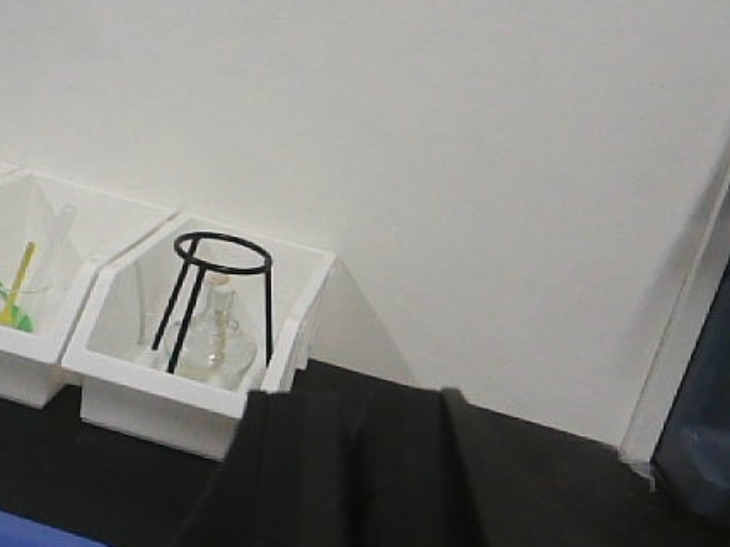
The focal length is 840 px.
[request] Is the gap between the camera and pixel <294, 363> smaller than 0.96 metres?
[1] Yes
[2] No
[reply] 1
[request] Is the gap between the camera and pixel <115, 449> smaller than 0.84 metres?
[1] No
[2] Yes
[reply] 2
[request] Is the gap between the camera and pixel <335, 48> smaller than 1 metre?
[1] No
[2] Yes
[reply] 2
[request] Is the gap between the camera and pixel <481, 322> smaller than 1 metre?
[1] Yes
[2] No
[reply] 1
[request] Is the gap between the camera and pixel <162, 488> smaller than 1 metre?
[1] Yes
[2] No
[reply] 1
